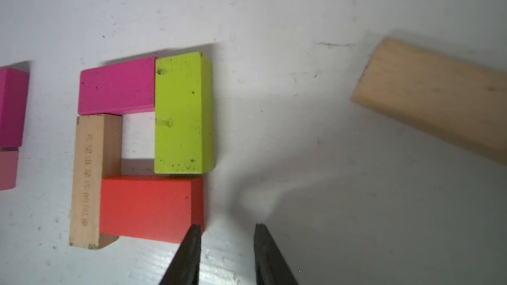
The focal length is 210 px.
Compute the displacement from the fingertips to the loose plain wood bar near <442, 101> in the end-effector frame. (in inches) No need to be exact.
right 3; up 2; forward 0
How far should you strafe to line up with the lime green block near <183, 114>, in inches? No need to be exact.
left 1
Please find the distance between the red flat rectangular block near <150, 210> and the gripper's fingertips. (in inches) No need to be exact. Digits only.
2
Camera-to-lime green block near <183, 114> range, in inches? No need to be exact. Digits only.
4
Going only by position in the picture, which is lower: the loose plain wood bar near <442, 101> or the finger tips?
the finger tips
